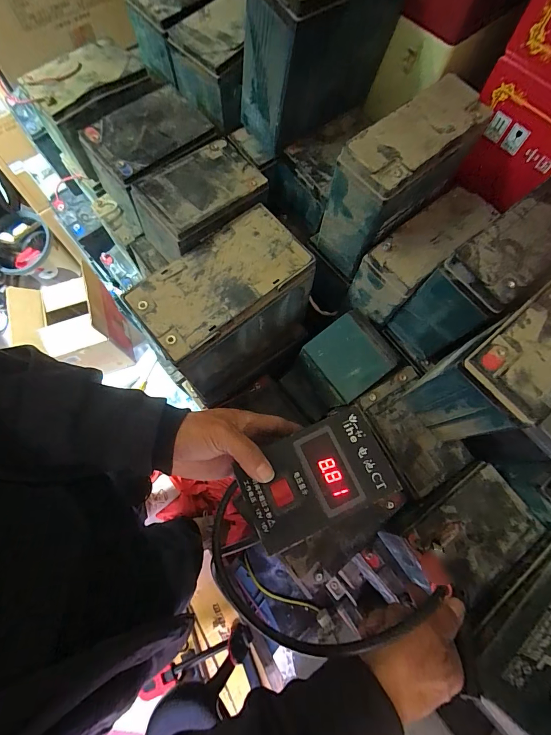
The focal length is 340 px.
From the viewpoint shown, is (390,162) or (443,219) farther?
(443,219)

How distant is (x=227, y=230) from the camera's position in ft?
1.46

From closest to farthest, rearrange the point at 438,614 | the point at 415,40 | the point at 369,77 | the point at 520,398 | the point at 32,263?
the point at 520,398 → the point at 438,614 → the point at 415,40 → the point at 369,77 → the point at 32,263

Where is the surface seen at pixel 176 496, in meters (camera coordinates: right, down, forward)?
(-0.362, 0.470, 1.235)

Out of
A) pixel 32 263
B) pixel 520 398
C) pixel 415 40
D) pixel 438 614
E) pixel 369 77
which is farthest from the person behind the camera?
pixel 32 263

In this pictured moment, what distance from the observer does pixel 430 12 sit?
405 millimetres

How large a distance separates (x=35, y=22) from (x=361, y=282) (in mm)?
726

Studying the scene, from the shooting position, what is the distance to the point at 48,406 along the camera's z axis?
30.5 cm

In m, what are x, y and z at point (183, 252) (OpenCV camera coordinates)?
(-0.117, -0.146, 0.430)

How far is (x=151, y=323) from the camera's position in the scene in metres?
0.41

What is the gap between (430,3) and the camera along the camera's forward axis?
0.40 m

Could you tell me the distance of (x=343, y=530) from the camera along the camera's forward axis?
1.415 feet

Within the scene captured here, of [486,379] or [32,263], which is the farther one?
[32,263]

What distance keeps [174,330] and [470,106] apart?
0.41 m

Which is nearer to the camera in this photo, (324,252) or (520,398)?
(520,398)

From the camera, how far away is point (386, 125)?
0.36 m

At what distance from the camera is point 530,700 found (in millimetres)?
264

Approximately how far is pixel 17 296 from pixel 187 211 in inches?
47.14

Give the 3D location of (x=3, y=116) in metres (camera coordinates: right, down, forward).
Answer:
(-0.728, -0.672, 0.908)

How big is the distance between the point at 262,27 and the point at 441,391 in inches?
16.99

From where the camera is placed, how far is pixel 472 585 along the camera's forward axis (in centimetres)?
36.6

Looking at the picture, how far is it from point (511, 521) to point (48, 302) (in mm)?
1506

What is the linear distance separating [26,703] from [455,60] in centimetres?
71.1
